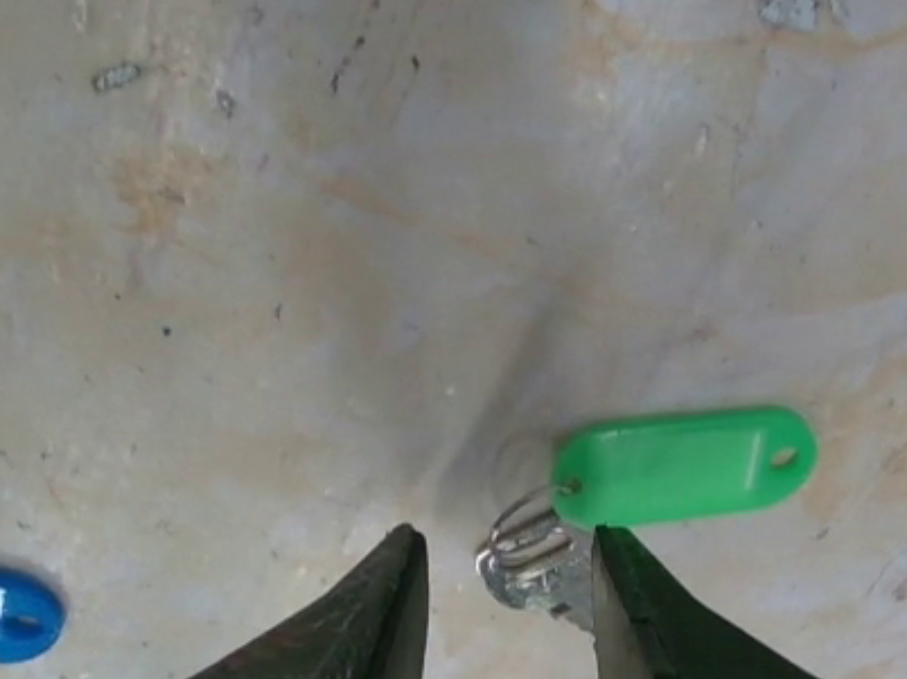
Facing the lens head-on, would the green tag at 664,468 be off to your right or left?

left

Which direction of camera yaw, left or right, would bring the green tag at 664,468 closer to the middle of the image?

right

